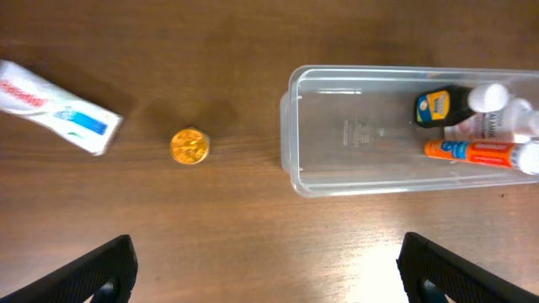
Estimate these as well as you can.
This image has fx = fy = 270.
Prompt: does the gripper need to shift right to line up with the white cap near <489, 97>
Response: yes

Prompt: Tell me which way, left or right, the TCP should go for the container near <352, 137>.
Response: right

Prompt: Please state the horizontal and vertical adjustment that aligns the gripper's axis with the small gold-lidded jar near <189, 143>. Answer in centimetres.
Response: 8.9 to the left; 5.2 down

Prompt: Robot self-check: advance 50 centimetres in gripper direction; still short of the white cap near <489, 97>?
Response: no

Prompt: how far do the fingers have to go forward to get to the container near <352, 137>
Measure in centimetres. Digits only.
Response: 28.8

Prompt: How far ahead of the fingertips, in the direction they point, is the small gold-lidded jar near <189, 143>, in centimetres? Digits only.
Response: 20.3

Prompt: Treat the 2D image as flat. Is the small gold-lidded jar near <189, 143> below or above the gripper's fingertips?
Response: above

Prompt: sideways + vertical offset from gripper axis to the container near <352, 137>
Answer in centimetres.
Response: 11.6 to the right; 8.0 down

